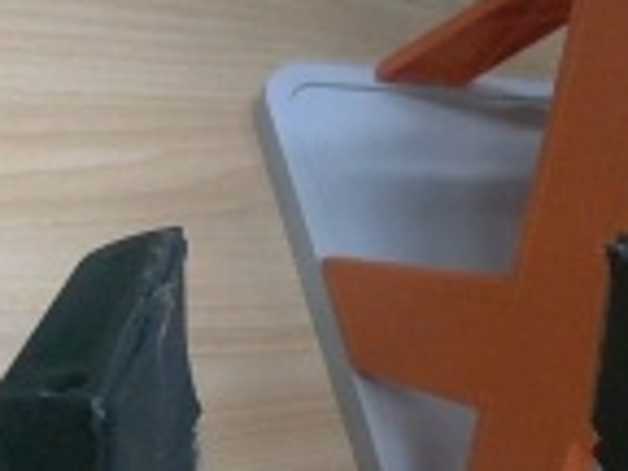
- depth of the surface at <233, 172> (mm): 313
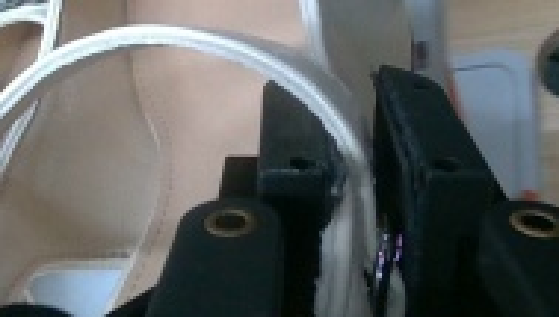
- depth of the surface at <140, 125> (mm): 168
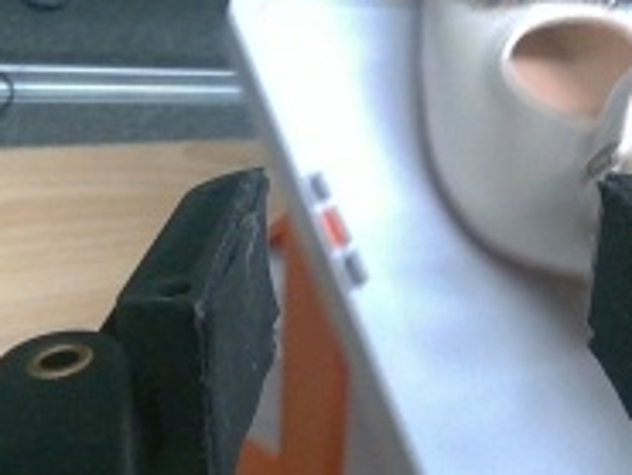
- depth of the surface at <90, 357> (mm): 73
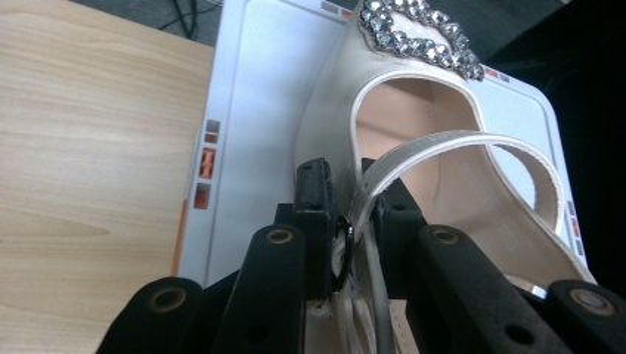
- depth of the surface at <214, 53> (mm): 138
